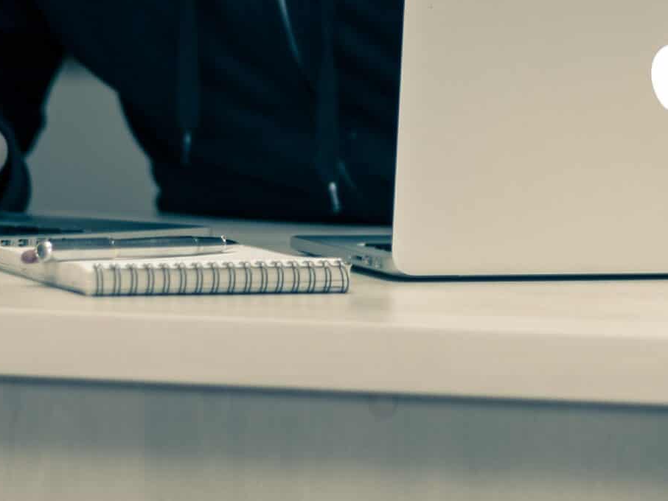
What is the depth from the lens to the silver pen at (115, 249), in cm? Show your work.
Edge pixels: (0, 256), (233, 241)
Physical size across the line of sight ≈ 12.9 cm
Apparent size = √((233 − 0)² + (256 − 241)²) = 233 px
Focal length ≈ 5560 px
Depth = focal length × physical size ÷ apparent size = 5560 × 12.9 ÷ 233 = 307.8 cm
